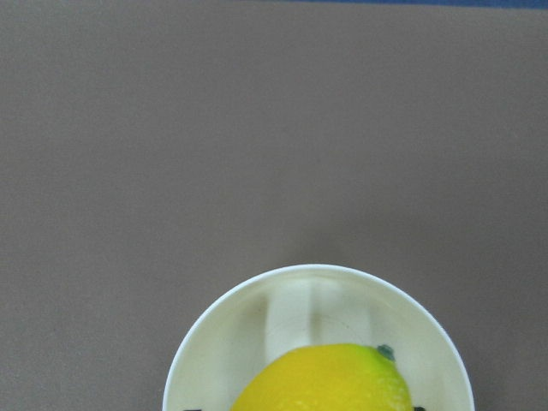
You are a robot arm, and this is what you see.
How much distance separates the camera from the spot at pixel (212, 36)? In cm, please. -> 20.6
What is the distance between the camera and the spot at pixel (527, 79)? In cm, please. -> 19.2
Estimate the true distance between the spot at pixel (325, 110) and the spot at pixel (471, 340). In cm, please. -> 13.2
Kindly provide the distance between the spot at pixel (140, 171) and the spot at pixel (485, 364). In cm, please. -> 19.5
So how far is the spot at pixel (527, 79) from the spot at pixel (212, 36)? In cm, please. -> 15.7
